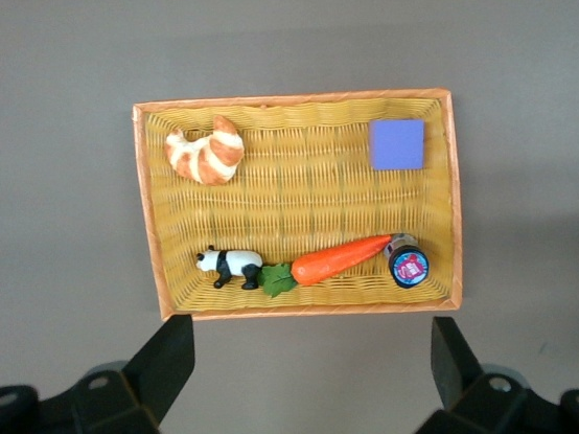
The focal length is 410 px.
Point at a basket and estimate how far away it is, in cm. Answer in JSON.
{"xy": [305, 192], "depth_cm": 56.6}
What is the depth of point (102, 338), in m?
0.594
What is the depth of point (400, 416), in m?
0.609
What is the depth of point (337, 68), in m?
0.553
